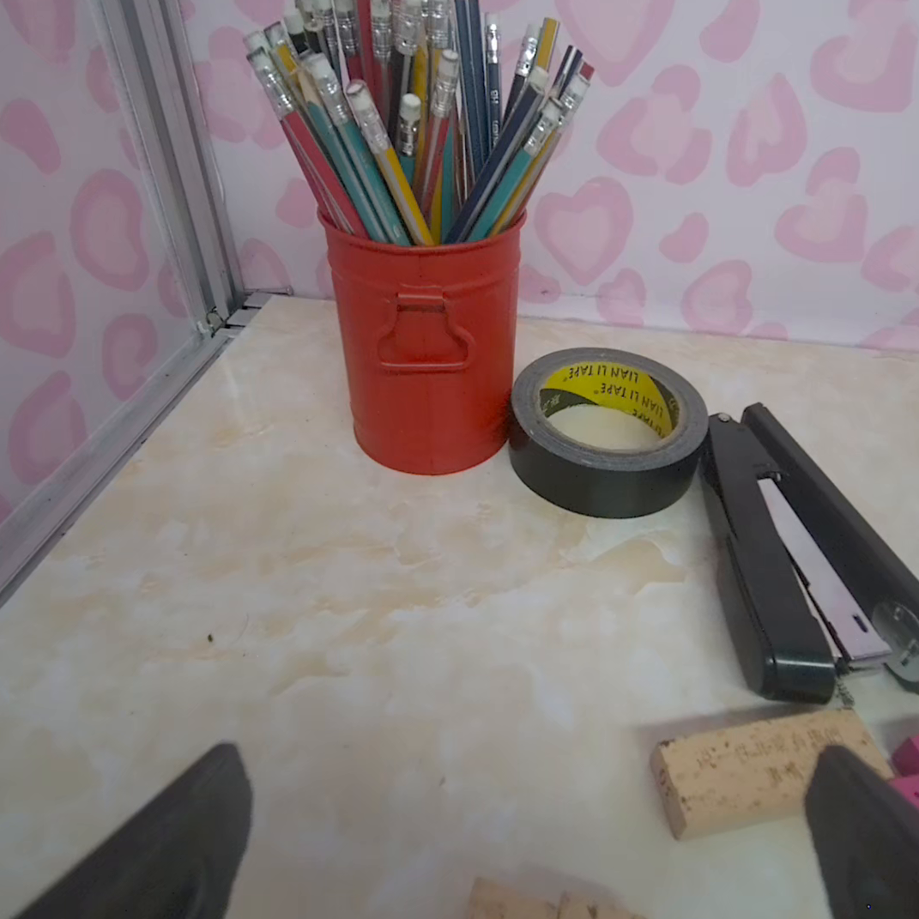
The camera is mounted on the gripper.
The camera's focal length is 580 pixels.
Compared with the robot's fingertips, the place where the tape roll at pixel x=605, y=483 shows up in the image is higher.
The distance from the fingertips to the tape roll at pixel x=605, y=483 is 0.187 metres.
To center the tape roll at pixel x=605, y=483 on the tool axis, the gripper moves 0.037 metres right and 0.052 metres down.
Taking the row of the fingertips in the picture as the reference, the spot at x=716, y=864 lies below it.
